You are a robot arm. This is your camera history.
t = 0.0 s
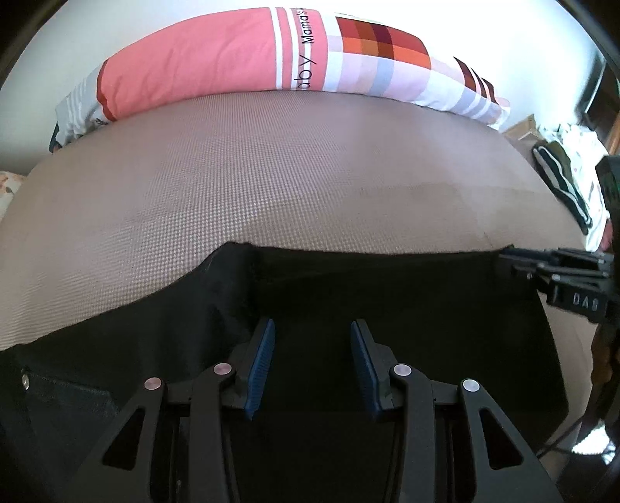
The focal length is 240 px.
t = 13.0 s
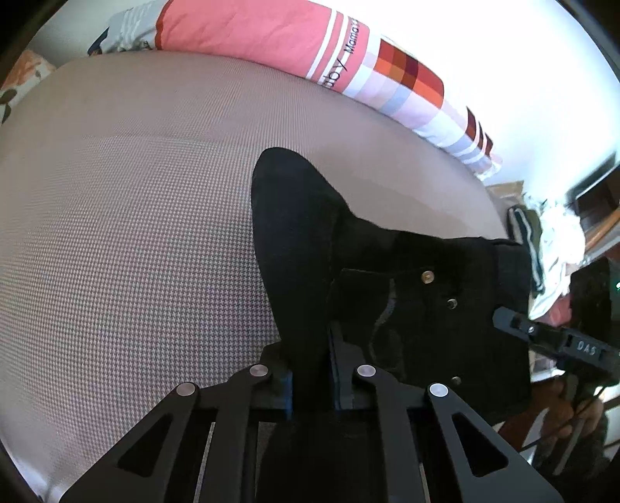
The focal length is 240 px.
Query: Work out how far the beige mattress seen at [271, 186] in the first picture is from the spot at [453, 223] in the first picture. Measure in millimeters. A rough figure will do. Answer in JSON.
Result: {"estimate_mm": 177}
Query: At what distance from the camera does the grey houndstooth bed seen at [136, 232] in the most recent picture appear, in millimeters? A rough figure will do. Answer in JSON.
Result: {"estimate_mm": 140}
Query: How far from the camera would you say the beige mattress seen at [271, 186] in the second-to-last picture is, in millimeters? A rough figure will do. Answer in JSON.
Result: {"estimate_mm": 193}
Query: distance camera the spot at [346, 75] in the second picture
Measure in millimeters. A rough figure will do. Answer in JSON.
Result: {"estimate_mm": 319}
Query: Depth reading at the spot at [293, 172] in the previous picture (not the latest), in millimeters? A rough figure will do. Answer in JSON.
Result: {"estimate_mm": 206}
